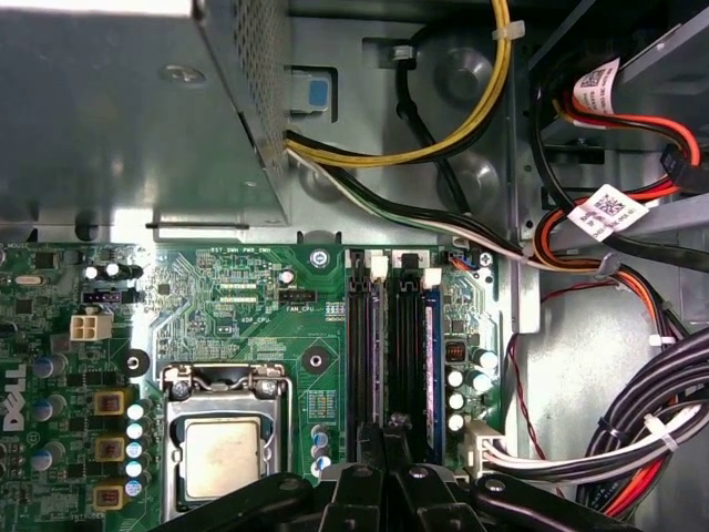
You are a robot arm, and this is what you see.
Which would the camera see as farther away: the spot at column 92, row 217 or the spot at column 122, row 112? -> spot at column 92, row 217
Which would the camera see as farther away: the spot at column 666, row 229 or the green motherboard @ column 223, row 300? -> green motherboard @ column 223, row 300
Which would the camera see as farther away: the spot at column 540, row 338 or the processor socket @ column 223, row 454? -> spot at column 540, row 338
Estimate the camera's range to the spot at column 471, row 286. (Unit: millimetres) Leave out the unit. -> 193
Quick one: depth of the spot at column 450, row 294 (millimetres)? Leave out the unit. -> 193
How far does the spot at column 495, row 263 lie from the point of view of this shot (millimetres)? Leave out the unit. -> 195
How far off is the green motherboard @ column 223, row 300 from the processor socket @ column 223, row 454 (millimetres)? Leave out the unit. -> 62
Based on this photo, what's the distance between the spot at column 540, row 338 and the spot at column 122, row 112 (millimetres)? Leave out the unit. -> 197
